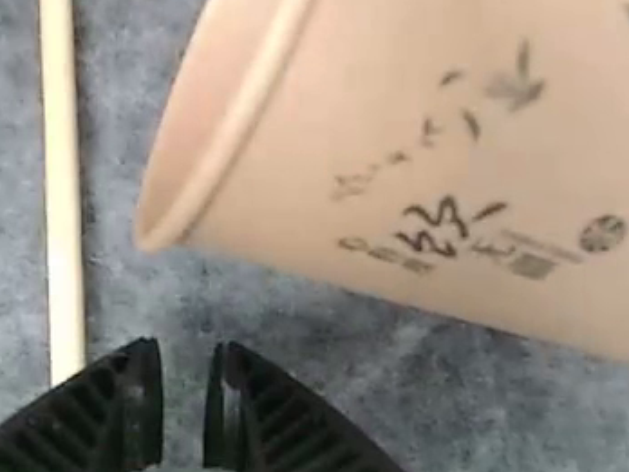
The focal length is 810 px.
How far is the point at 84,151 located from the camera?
0.463 ft

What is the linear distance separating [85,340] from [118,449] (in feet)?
0.111

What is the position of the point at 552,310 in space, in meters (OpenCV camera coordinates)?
(0.031, 0.010, 0.111)

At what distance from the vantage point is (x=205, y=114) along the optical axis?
135 mm

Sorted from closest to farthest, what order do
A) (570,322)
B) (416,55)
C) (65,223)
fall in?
1. (416,55)
2. (570,322)
3. (65,223)

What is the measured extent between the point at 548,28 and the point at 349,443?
54mm

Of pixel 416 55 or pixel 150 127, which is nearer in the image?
pixel 416 55

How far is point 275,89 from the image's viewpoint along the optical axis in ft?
0.263

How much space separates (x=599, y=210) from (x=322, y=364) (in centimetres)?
6.2

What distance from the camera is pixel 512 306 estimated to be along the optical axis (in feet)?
0.363

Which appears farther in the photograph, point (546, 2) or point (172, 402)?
point (172, 402)

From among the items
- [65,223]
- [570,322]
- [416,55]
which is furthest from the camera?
[65,223]

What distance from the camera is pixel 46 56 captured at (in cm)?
13.8

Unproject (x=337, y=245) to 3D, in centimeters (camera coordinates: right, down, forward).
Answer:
(0.3, 0.1, 9.8)

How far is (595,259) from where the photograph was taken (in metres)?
0.104

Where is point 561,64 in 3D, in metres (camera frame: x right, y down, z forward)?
(0.026, -0.018, 0.090)

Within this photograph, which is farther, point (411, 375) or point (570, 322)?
point (411, 375)

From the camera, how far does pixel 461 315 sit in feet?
0.381

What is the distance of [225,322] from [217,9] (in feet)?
0.180

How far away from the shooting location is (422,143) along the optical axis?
0.089 meters

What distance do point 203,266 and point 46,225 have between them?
28 mm

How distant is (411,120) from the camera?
0.087 m

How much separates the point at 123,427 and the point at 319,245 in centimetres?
3.9
